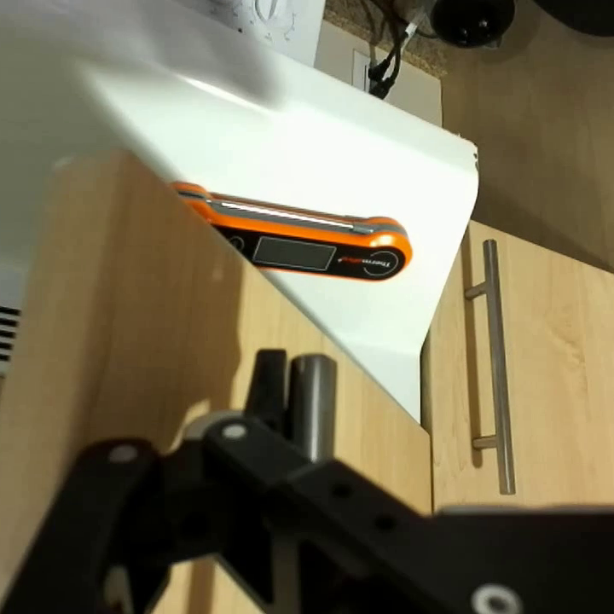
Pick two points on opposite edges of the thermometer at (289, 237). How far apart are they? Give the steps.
True span ≈ 3.8 cm
Edges: (284, 269), (295, 208)
Span in pixels = sqrt((295 - 284)^2 + (269 - 208)^2) = 62 px
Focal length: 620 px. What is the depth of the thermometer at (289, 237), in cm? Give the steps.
Depth = focal length * true span / span in pixels = 620 * 3.8 / 62 = 38.0 cm
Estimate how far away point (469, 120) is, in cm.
104.4
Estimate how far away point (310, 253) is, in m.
0.366
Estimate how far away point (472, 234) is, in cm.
55.5
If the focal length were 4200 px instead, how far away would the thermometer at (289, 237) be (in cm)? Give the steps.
Depth = focal length * true span / span in pixels = 4200 * 3.8 / 62 = 257.4 cm
